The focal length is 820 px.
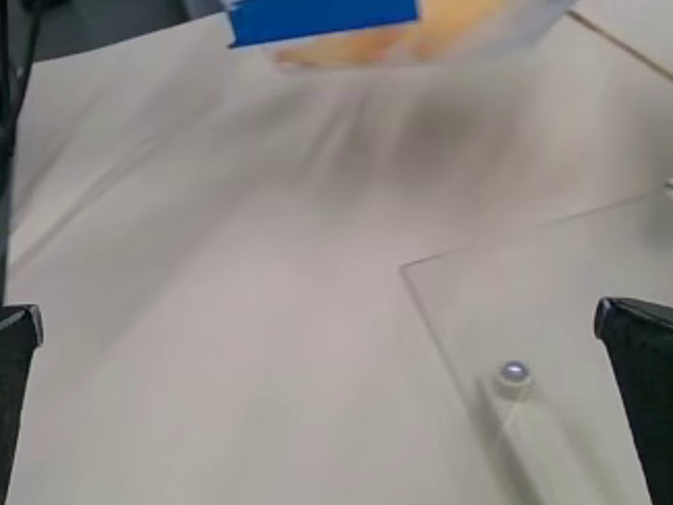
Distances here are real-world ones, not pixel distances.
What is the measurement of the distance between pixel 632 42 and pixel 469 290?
0.228 meters

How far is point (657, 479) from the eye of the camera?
91mm

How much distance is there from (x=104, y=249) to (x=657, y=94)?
0.304 m

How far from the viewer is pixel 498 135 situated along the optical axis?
441mm

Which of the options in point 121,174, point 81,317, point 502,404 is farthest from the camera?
point 121,174

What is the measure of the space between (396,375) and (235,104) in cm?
27.5

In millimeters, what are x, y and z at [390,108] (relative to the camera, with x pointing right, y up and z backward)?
(31, 85, -485)

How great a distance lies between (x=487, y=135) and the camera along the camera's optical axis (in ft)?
1.455

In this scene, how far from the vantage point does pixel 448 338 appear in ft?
1.082

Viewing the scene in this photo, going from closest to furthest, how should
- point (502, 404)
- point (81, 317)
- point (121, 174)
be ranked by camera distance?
point (502, 404), point (81, 317), point (121, 174)

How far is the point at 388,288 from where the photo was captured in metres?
0.363

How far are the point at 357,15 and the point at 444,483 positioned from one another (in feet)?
0.597

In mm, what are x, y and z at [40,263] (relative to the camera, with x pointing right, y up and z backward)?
(-158, -6, -428)

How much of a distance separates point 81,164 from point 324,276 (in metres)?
0.210

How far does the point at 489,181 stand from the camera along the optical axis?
0.412 meters

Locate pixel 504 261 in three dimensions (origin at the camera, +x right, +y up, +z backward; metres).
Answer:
(0.072, -0.004, -0.362)

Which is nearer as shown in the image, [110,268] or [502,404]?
[502,404]

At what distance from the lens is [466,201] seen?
0.402 metres

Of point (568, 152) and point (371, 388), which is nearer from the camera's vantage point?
point (371, 388)

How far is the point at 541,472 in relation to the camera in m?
0.271

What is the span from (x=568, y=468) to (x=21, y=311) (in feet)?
0.716

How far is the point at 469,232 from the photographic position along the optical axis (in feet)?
1.253
